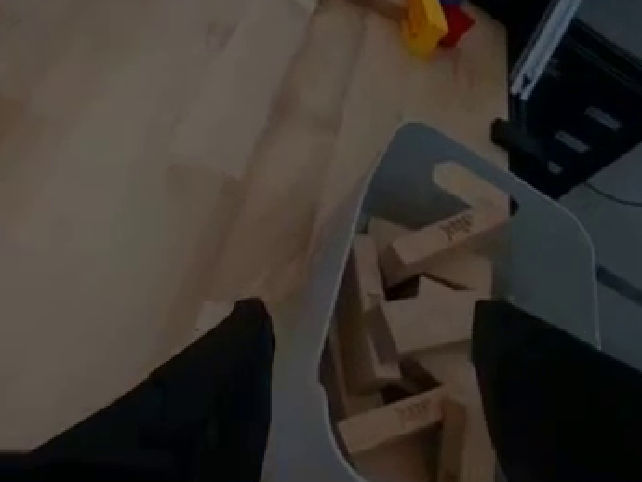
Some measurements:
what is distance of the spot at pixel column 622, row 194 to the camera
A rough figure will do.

227 centimetres

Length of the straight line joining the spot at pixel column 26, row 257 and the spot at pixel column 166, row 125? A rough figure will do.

11 centimetres

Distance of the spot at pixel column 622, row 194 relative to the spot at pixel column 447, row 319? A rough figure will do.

226 centimetres

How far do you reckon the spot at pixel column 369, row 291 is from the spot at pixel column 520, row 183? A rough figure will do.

11 centimetres

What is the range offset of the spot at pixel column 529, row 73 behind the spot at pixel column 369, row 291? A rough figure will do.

26 centimetres

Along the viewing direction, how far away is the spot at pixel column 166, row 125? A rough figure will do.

34 centimetres

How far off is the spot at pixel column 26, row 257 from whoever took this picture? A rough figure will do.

27 centimetres

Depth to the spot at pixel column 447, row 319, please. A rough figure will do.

30 centimetres

